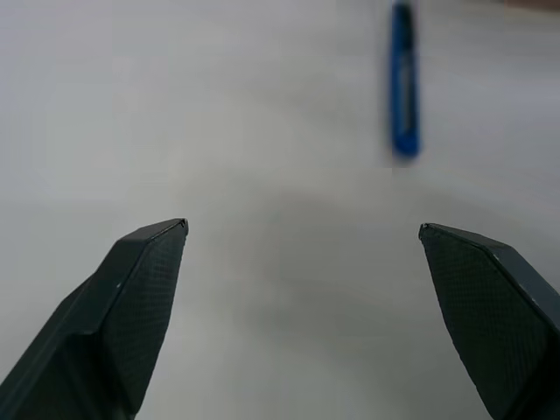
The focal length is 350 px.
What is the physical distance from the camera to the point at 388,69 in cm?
18.9

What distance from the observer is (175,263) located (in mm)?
95

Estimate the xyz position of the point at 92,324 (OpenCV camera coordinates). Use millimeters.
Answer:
(-31, 19, 56)

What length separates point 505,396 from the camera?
0.063 metres

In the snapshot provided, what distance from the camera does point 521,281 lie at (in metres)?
0.064

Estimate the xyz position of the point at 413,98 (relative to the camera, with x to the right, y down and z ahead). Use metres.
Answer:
(0.071, -0.059, 0.180)

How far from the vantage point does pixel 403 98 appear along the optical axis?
0.590ft

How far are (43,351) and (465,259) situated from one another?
8.5 centimetres

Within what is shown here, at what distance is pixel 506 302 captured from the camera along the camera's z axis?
0.212 ft

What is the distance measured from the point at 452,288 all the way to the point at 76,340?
3.19 inches

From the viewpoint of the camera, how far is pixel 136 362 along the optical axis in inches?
2.66

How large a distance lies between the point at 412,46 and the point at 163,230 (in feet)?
0.606

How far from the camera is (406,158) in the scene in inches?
6.38

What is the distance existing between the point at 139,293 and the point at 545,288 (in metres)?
0.078

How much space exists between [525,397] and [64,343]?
0.079 m

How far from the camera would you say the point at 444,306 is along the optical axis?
0.297 feet

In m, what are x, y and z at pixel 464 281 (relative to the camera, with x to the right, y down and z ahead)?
(0.043, 0.016, 0.079)
